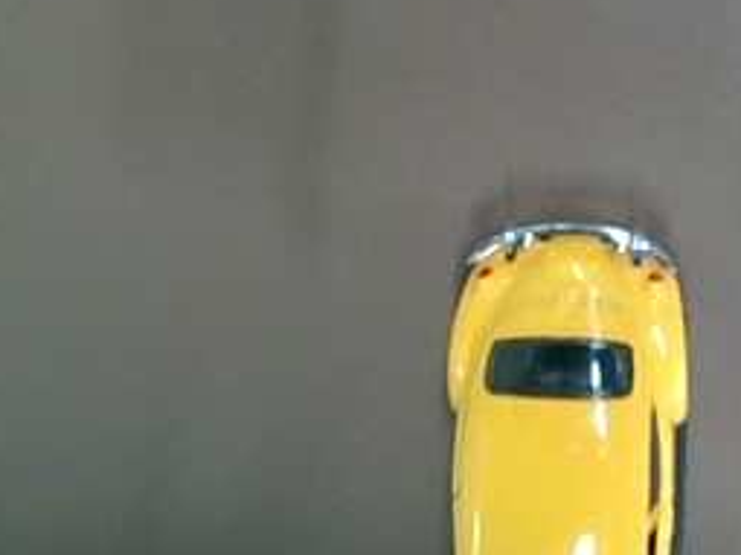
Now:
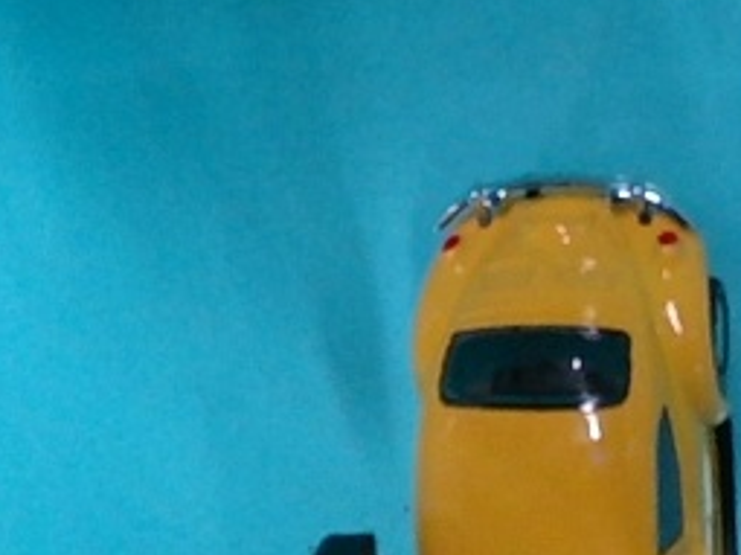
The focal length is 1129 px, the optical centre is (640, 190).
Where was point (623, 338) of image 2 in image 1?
moved
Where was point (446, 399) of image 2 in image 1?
moved
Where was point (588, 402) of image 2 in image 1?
moved
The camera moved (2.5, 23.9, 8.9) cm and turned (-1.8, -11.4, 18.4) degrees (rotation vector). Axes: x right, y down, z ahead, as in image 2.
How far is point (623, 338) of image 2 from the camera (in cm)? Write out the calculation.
In image 1: it moved, so can't triangulate
Depth ≈ 14.5 cm
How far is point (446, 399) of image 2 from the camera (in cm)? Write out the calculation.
In image 1: it moved, so can't triangulate
Depth ≈ 14.6 cm
